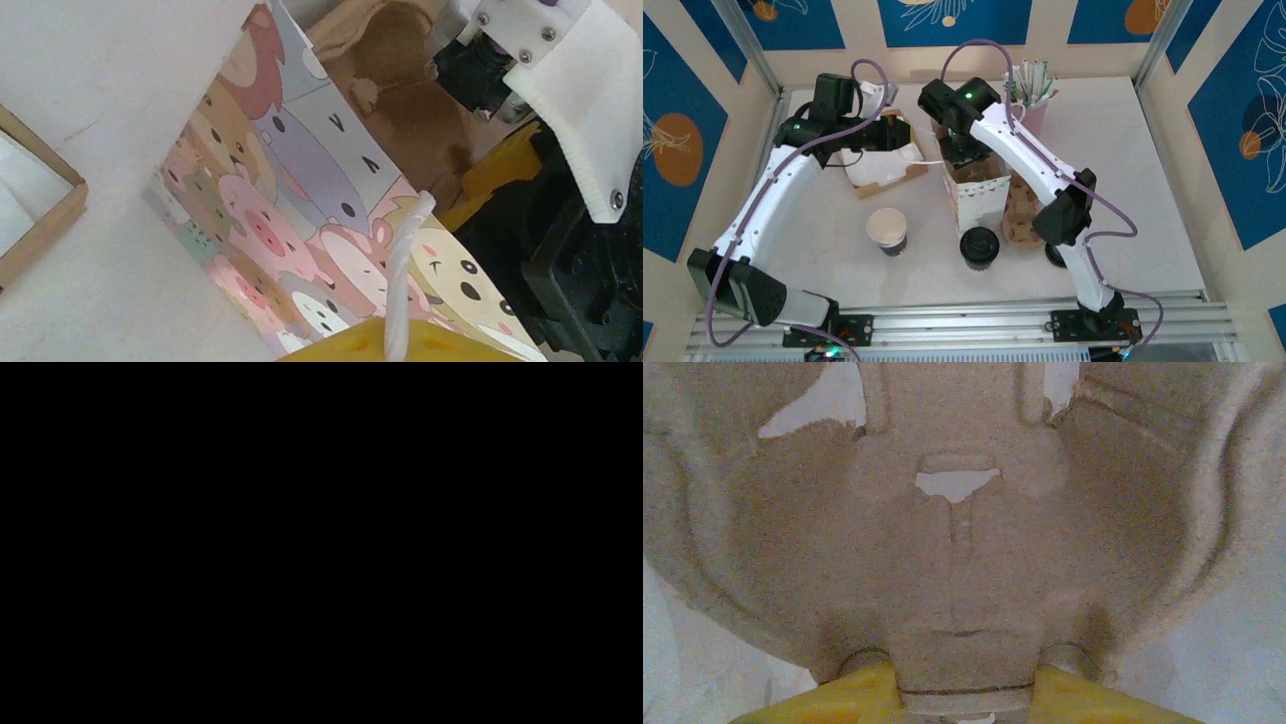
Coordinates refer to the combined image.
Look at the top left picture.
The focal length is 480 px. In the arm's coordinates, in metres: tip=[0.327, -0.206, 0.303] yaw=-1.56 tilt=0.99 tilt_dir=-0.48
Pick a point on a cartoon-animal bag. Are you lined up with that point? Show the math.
Cartoon-animal bag: pixel (302, 227)
Where the gripper would land if lowered vertically: (143, 355)
Offset right in the picture ≈ 0.027 m
Offset up in the picture ≈ 0.051 m
Picture right, in the arm's axes = (cos(yaw), sin(yaw)) = (cos(-1.56), sin(-1.56)) = (0.011, -1.000)
Picture up, in the arm's axes = (-sin(yaw), cos(yaw)) = (1.000, 0.011)
Move = offset right × picture right + offset up × picture up = 0.027 × (0.011, -1.000) + 0.051 × (1.000, 0.011) = (0.051, -0.026) m
New position = tip + move = (0.327, -0.206) + (0.051, -0.026) = (0.378, -0.232) m
Distance to move = √(0.051² + (-0.026)²) = 0.057 m
Lined up (within 0.02 m)? 0.057 ≥ 0.02, so no
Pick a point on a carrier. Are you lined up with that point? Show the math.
Carrier: pixel (400, 92)
Where the gripper would land if lowered vertically: (143, 355)
Offset right in the picture ≈ 0.065 m
Offset up in the picture ≈ 0.119 m
Picture right, in the arm's axes = (cos(yaw), sin(yaw)) = (cos(-1.56), sin(-1.56)) = (0.011, -1.000)
Picture up, in the arm's axes = (-sin(yaw), cos(yaw)) = (1.000, 0.011)
Move = offset right × picture right + offset up × picture up = 0.065 × (0.011, -1.000) + 0.119 × (1.000, 0.011) = (0.120, -0.064) m
New position = tip + move = (0.327, -0.206) + (0.120, -0.064) = (0.447, -0.270) m
Distance to move = √(0.120² + (-0.064)²) = 0.136 m
Lined up (within 0.02 m)? 0.136 ≥ 0.02, so no
